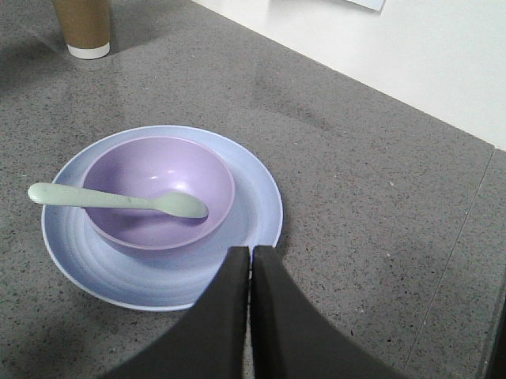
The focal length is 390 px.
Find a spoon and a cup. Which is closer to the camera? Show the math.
Spoon: pixel (179, 204), depth ≈ 36.8 cm
Cup: pixel (83, 19), depth ≈ 51.6 cm
Depths: 36.8 < 51.6
Answer: spoon
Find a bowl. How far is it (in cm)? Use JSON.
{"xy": [148, 167], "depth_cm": 40.4}
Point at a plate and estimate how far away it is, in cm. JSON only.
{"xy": [166, 283], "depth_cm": 33.4}
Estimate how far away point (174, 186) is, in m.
0.42
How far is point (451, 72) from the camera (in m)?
0.55
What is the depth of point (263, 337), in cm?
7.7
